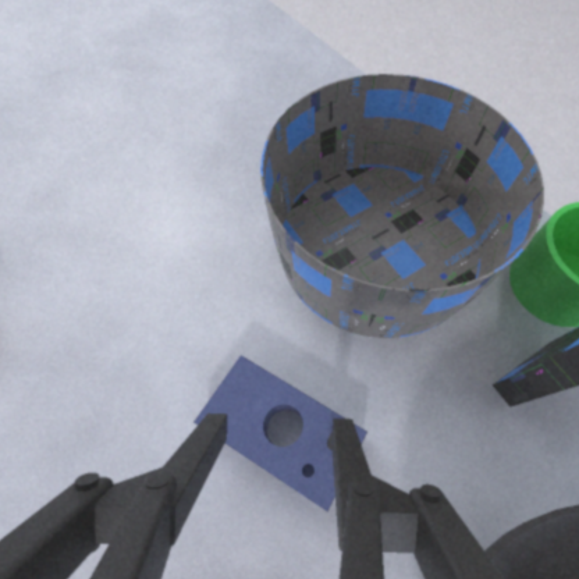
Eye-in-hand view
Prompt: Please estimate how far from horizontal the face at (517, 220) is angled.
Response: 89 deg.

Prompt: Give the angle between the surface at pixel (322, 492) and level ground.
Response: 0 deg.

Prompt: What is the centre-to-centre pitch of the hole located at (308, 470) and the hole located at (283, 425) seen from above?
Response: 0.023 m.

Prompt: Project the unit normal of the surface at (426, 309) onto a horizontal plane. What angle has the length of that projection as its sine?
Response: 88 deg.

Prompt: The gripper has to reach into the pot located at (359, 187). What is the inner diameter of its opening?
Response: 0.137 m.

